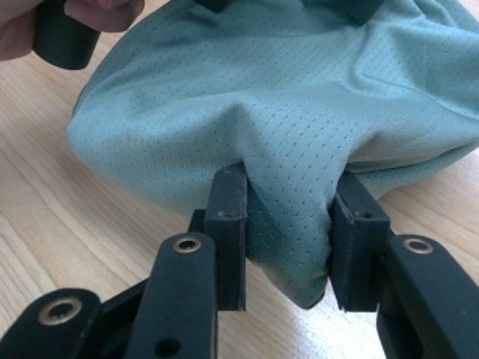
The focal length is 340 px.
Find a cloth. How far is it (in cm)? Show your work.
Position in the image: (311, 67)
Edges: (168, 5), (408, 182)
Size in the image = √((408 − 168)² + (182 − 5)²) = 298 px
True size ≈ 11.2 cm
Distance = focal length × true size / size in the image = 340 × 11.2 / 298 = 12.8 cm
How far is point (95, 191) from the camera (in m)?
0.171
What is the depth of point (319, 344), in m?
0.132
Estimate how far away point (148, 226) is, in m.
0.160
